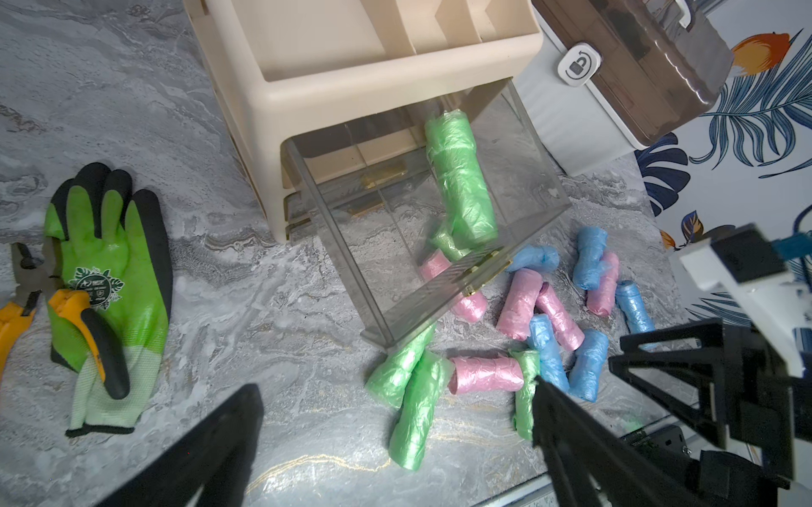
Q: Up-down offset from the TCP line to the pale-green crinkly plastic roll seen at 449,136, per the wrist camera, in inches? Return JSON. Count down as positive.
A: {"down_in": -2.2}
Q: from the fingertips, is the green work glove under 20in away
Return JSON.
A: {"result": true}
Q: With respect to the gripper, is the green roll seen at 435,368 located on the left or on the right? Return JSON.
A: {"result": "right"}
